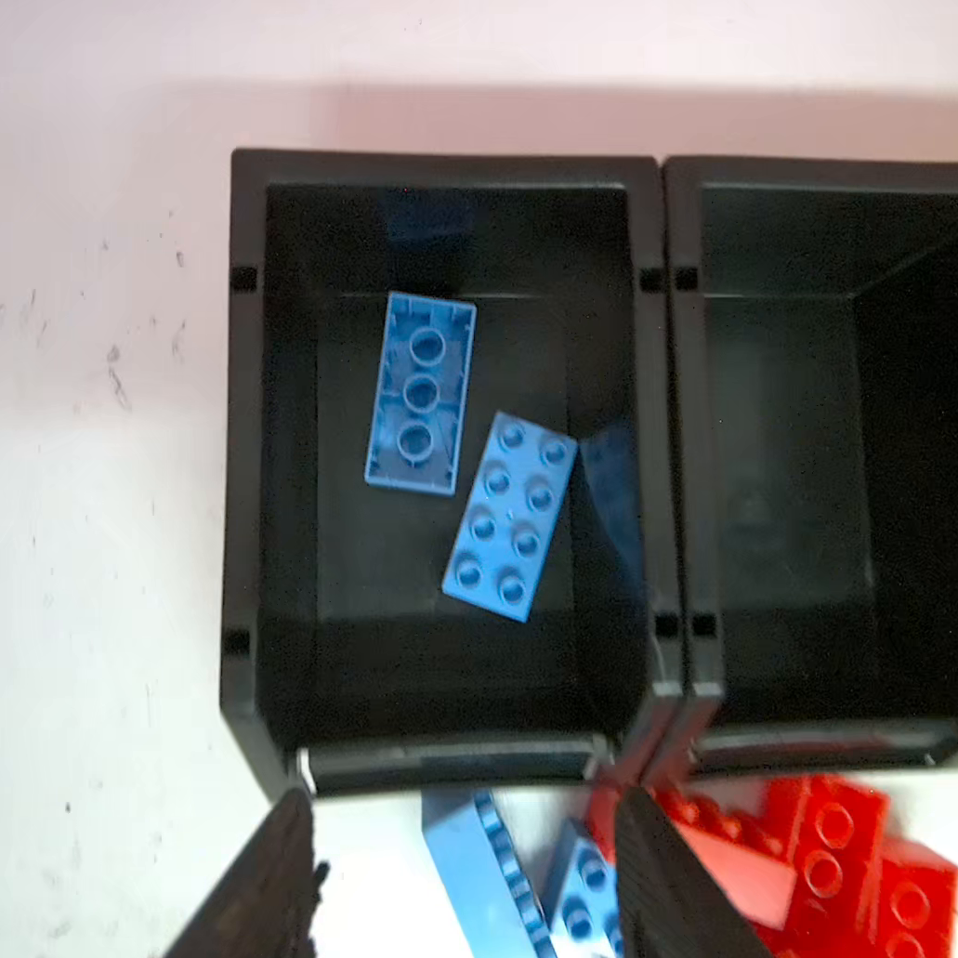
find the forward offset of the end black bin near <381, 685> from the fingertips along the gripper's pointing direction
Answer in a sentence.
Along the gripper's pointing direction, the end black bin near <381, 685> lies ahead of the fingertips by 11.3 centimeters.

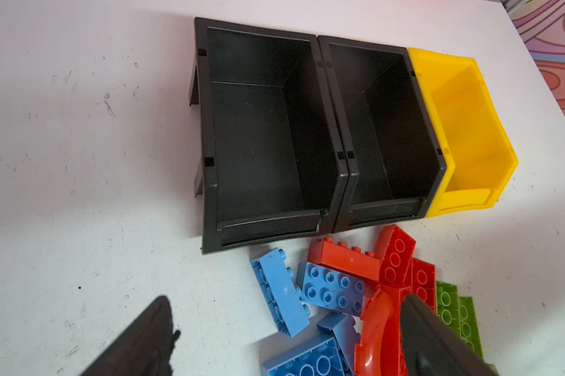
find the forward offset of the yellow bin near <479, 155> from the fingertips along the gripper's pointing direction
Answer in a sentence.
Along the gripper's pointing direction, the yellow bin near <479, 155> lies ahead of the fingertips by 27.9 centimeters.

